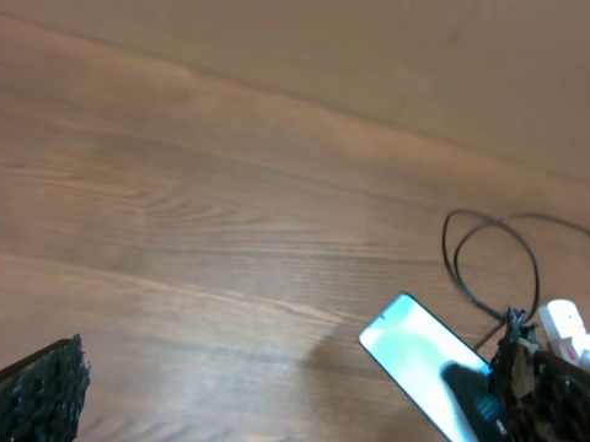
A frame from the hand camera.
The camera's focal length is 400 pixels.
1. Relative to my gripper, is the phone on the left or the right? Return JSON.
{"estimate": "right"}
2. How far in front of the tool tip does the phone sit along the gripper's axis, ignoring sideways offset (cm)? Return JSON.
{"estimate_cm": 21.4}
